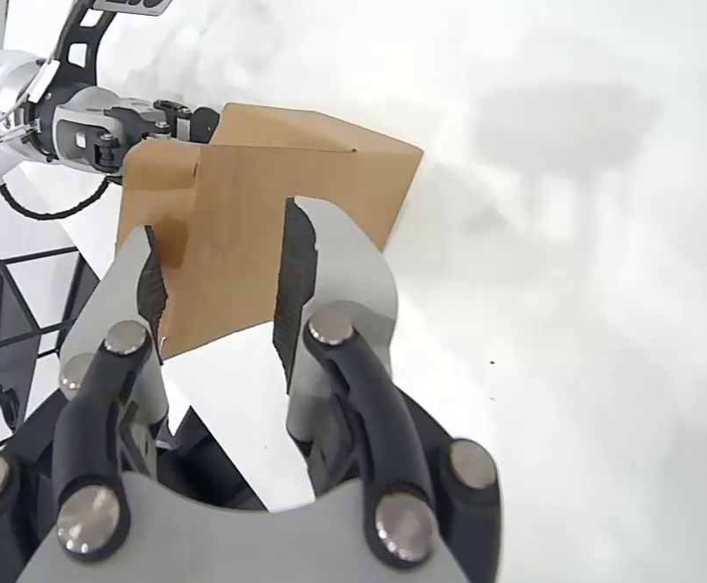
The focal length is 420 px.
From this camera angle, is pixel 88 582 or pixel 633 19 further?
pixel 633 19

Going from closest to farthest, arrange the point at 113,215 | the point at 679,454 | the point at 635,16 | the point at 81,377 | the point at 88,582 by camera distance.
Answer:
the point at 88,582 < the point at 81,377 < the point at 635,16 < the point at 679,454 < the point at 113,215

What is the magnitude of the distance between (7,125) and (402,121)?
26.5 cm

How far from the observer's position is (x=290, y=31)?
25.3 cm

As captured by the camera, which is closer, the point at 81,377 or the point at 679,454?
the point at 81,377

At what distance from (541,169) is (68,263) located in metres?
2.232

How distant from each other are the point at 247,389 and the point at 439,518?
31.7cm

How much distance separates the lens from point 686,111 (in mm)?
184

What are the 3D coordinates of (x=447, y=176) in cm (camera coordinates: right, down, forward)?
(5.1, -6.4, 23.8)

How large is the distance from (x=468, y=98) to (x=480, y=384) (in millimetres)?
160

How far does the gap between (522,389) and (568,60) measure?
0.168m

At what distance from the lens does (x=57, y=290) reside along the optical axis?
198.3 cm

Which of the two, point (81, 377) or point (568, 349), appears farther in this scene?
point (568, 349)

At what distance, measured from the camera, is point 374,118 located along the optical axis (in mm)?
246

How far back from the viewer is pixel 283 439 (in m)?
0.361

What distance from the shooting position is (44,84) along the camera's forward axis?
23.2 cm

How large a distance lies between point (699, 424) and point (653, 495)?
45 millimetres

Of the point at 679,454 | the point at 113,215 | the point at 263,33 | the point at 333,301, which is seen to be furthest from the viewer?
the point at 113,215

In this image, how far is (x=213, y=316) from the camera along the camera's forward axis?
0.503 ft

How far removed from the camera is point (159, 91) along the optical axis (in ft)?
1.059

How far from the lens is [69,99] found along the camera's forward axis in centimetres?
23.3

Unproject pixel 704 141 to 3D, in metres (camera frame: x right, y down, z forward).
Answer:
(0.144, -0.061, 0.185)

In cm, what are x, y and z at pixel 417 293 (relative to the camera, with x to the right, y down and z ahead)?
(3.7, 0.0, 26.9)
